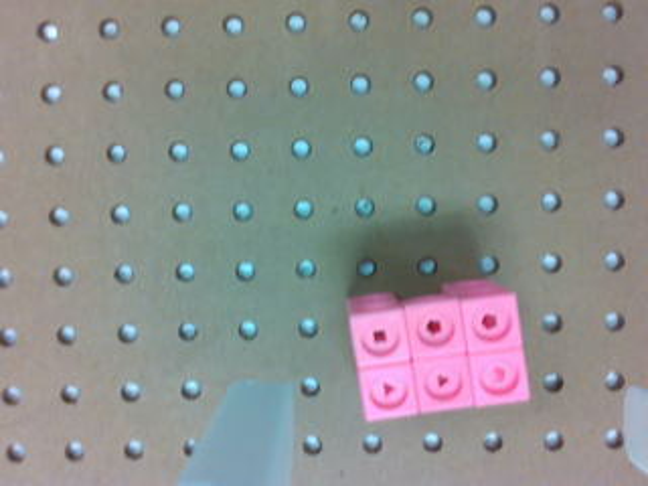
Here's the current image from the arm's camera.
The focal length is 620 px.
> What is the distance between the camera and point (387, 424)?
Roughly 10.3 in.
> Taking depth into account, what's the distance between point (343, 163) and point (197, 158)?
Roughly 2.4 in.
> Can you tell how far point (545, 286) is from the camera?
Roughly 10.1 in.
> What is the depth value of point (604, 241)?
Roughly 10.0 in.
